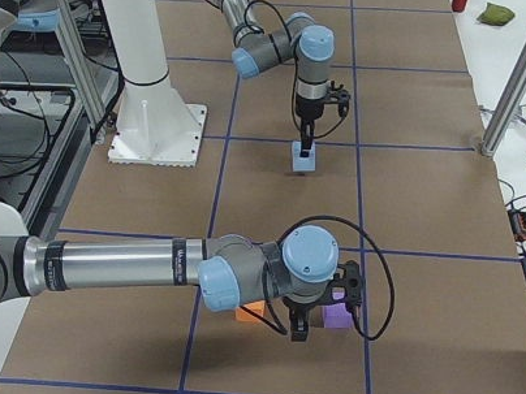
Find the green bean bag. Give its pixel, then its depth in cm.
(494, 13), 203.8 cm
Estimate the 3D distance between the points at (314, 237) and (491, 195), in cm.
90.2
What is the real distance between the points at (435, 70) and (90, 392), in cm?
149.7
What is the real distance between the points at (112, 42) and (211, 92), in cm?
46.5
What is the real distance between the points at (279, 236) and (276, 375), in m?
0.38
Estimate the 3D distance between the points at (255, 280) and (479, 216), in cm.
88.4
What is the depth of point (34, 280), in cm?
72.1
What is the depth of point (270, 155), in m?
1.44
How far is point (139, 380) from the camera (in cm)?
103.4
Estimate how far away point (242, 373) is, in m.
1.04
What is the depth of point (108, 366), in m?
1.05
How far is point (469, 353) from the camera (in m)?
1.07
